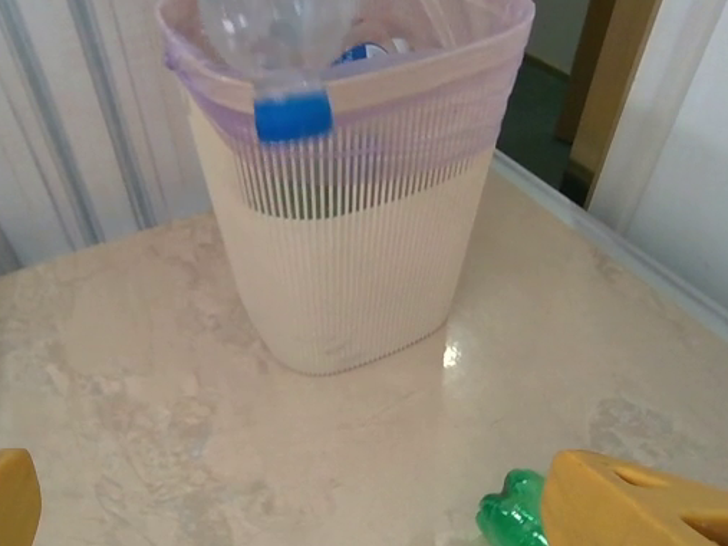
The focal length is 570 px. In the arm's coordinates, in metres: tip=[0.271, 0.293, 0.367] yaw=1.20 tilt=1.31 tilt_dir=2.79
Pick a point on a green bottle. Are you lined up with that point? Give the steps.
Green bottle: at (519, 528)
Spot straight below the gripper: below the picture
Error right in the picture ≈ 0.140 m
Error up in the picture ≈ 0.124 m
Picture right, in the arm's axes = (cos(yaw), sin(yaw)) = (cos(1.20), sin(1.20)) = (0.362, 0.932)
Picture up, in the arm's axes = (-sin(yaw), cos(yaw)) = (-0.932, 0.362)
Move = error right × picture right + error up × picture up = 0.140 × (0.362, 0.932) + 0.124 × (-0.932, 0.362) = (-0.065, 0.175) m
New position = tip + move = (0.271, 0.293) + (-0.065, 0.175) = (0.206, 0.468) m
Distance to move = √((-0.065)² + 0.175²) = 0.187 m
Lined up (within 0.02 m)? 0.187 ≥ 0.02, so no
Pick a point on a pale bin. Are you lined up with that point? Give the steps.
Pale bin: at (346, 233)
Spot straight below the gripper: below the picture
Error right in the picture ≈ 0.031 m
Error up in the picture ≈ 0.276 m
Picture right, in the arm's axes = (cos(yaw), sin(yaw)) = (cos(1.20), sin(1.20)) = (0.362, 0.932)
Picture up, in the arm's axes = (-sin(yaw), cos(yaw)) = (-0.932, 0.362)
Move = error right × picture right + error up × picture up = 0.031 × (0.362, 0.932) + 0.276 × (-0.932, 0.362) = (-0.246, 0.129) m
New position = tip + move = (0.271, 0.293) + (-0.246, 0.129) = (0.025, 0.422) m
Distance to move = √((-0.246)² + 0.129²) = 0.278 m
Lined up (within 0.02 m)? 0.278 ≥ 0.02, so no
